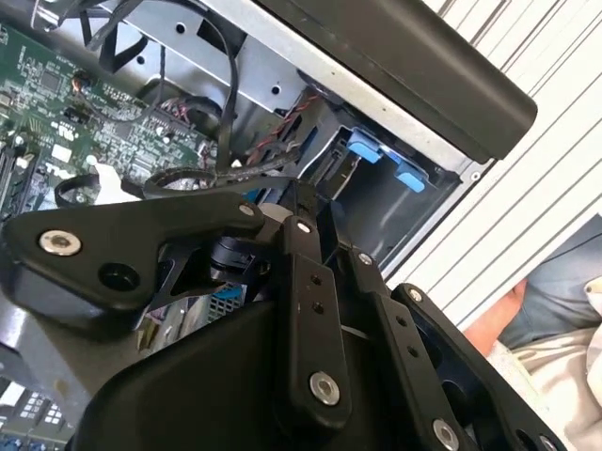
(1) Judge whether point (268, 386) lies more than 11 centimetres away from the camera.
Solution: No
(2) Tell me the distance between the camera and point (219, 199). (in cm)
Solution: 10.9
(3) depth from camera for point (237, 407)
(in cm)
Solution: 6.2
(4) Distance from point (324, 28) to point (268, 386), in cm?
Solution: 13.2
(5) Point (324, 28): more than 19 centimetres from the lens or not?
Solution: No
